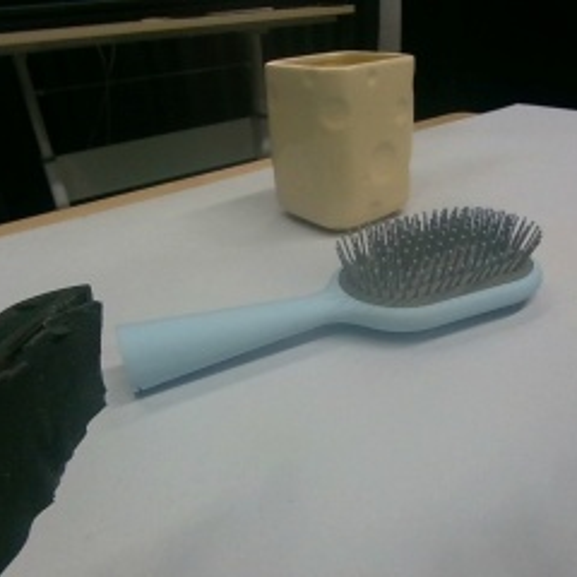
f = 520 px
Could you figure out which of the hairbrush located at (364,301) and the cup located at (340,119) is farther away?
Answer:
the cup
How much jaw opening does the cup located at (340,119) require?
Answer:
10.1 cm
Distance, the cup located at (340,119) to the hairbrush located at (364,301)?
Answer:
13.6 cm
